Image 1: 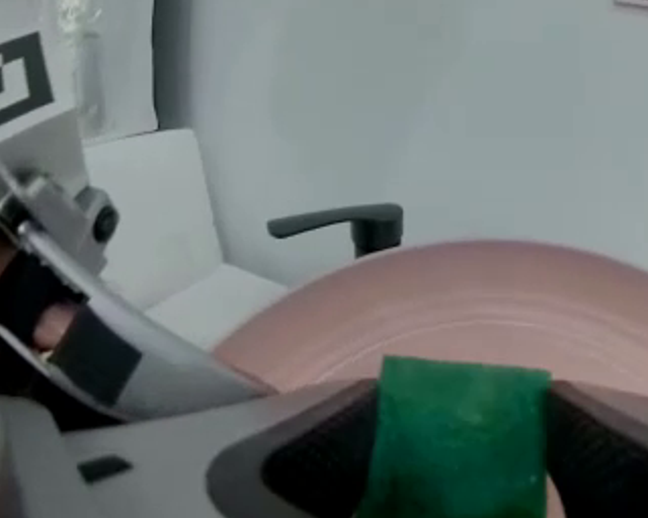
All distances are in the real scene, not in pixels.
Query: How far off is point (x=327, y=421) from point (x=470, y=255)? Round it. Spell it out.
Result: three inches
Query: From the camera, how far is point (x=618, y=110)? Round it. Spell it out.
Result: six inches
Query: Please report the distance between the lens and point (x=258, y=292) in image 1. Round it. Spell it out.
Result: twenty inches
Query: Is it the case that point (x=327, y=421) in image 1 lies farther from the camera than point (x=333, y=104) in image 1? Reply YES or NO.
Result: NO
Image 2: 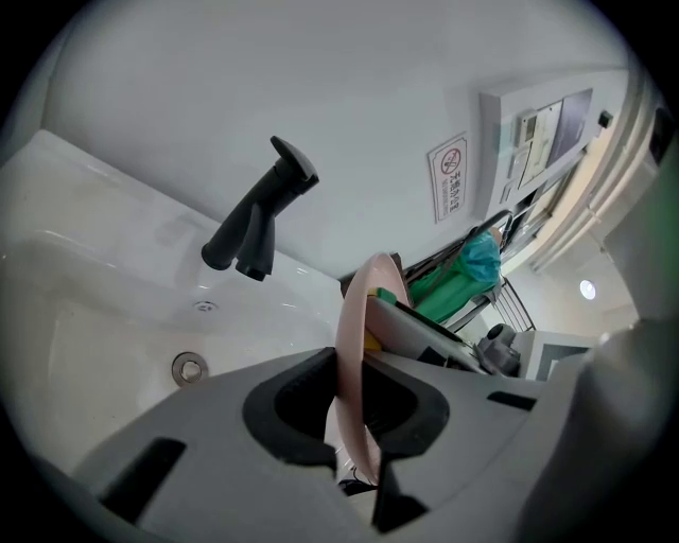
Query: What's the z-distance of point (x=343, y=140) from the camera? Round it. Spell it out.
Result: eight inches
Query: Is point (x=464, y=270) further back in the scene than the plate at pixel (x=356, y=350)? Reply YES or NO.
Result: YES
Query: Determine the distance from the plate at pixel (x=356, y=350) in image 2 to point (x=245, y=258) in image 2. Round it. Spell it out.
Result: four inches
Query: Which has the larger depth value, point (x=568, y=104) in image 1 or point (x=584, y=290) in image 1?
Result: point (x=568, y=104) in image 1
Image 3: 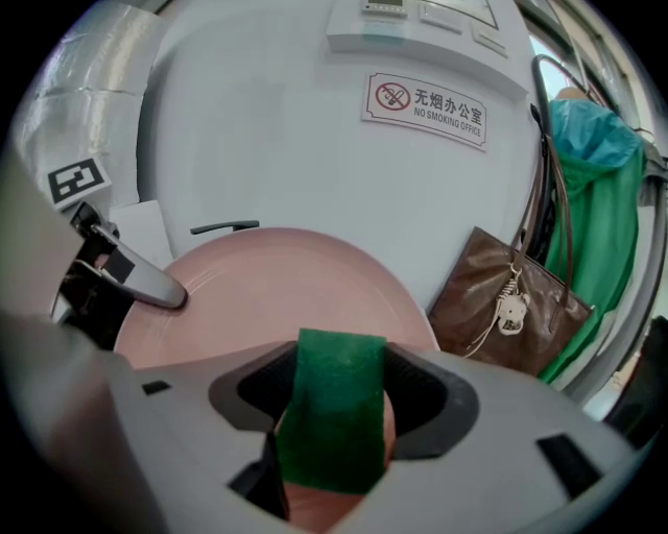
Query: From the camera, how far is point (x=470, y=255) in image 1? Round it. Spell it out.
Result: five inches
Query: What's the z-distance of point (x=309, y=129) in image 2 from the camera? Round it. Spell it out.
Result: seven inches
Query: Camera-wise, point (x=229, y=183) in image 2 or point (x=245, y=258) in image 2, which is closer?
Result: point (x=245, y=258) in image 2
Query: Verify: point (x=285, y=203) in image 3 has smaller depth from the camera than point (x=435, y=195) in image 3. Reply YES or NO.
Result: NO
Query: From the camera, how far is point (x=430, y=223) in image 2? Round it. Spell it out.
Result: eighteen inches
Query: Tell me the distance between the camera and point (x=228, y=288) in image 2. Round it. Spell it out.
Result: eight inches
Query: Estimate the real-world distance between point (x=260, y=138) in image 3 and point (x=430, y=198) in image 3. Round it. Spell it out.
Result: fourteen inches
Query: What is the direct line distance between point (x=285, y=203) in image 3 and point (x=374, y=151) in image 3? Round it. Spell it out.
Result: eight inches
